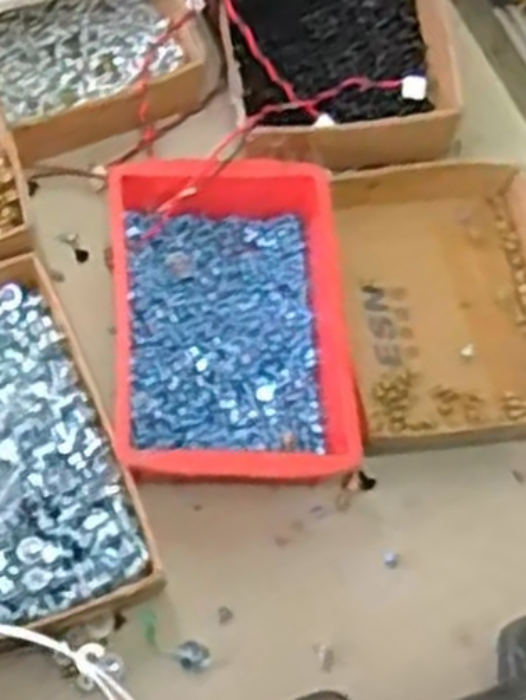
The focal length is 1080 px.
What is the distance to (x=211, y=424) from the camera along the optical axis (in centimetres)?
64.1

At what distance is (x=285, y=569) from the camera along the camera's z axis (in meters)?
0.634

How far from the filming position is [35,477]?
0.593 m

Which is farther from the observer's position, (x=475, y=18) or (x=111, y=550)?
(x=475, y=18)

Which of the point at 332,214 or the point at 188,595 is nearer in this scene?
the point at 188,595

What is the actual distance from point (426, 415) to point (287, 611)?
5.78 inches

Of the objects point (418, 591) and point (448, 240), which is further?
point (448, 240)

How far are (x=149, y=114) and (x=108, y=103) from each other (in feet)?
0.131

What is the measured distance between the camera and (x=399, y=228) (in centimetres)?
72.2

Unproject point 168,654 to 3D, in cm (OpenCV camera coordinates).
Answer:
(-5.3, 17.0, 60.3)

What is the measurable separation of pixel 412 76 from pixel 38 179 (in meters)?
0.261

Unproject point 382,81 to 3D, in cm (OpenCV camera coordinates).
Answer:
(7.9, -18.3, 75.3)

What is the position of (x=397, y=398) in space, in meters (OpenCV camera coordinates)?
(0.080, 0.030, 0.679)

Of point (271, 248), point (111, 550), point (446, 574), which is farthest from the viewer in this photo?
point (271, 248)

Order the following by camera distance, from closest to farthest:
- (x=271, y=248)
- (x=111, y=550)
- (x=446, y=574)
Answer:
1. (x=111, y=550)
2. (x=446, y=574)
3. (x=271, y=248)

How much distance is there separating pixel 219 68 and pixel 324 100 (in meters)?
0.076

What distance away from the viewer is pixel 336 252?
70.3cm

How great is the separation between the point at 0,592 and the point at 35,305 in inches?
7.17

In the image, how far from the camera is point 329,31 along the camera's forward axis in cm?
78.0

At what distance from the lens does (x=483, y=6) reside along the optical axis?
0.774m

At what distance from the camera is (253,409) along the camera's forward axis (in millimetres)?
649

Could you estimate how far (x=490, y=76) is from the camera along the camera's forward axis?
30.17 inches

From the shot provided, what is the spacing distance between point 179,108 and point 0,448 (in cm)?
28.1
